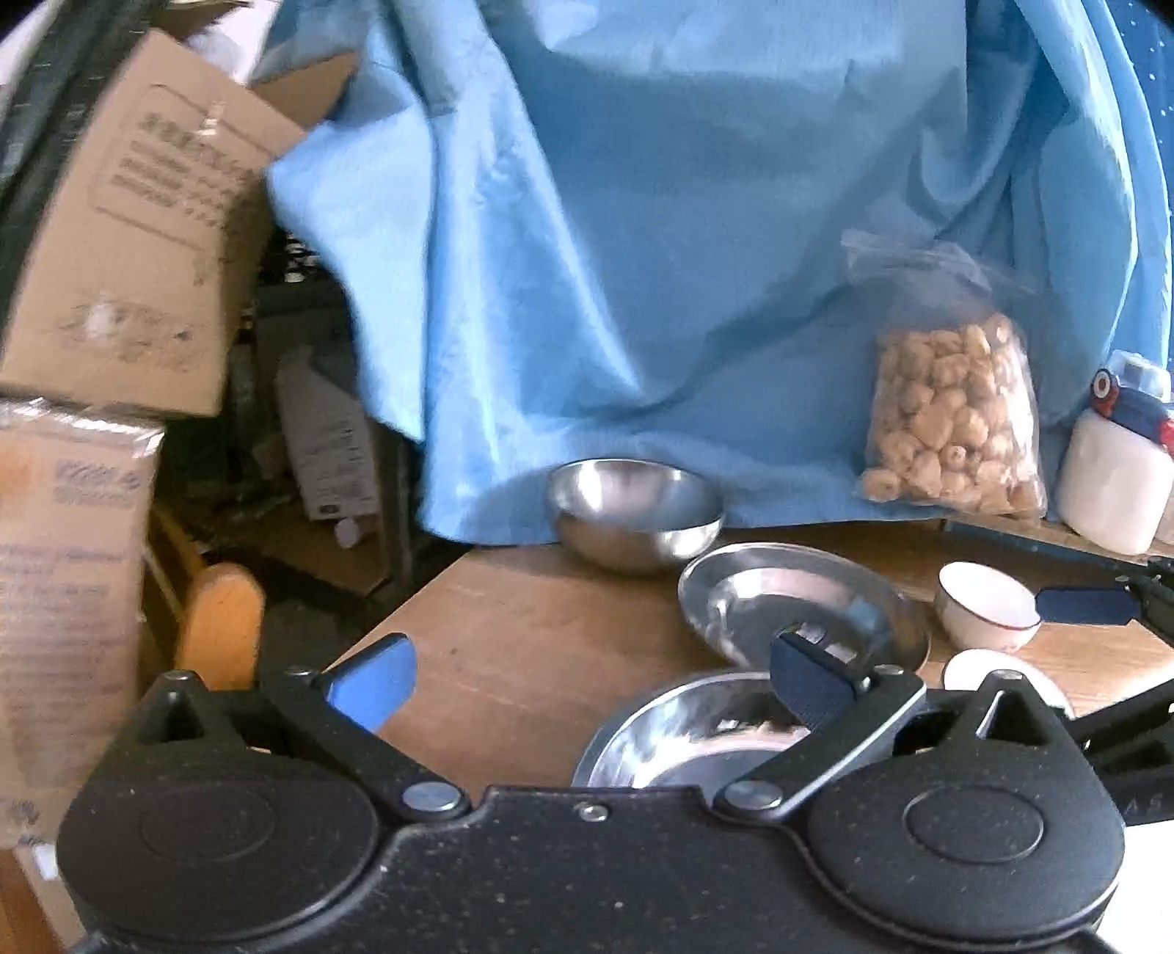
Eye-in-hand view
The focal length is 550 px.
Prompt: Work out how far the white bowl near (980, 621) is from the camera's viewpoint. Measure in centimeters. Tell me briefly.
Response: Seen from the camera, the white bowl near (980, 621) lies at a depth of 27.8 cm.

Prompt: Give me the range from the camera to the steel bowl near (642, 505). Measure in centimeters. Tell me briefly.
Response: From the viewpoint of this photo, the steel bowl near (642, 505) is 40.4 cm away.

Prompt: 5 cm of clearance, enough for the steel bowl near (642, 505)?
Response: no

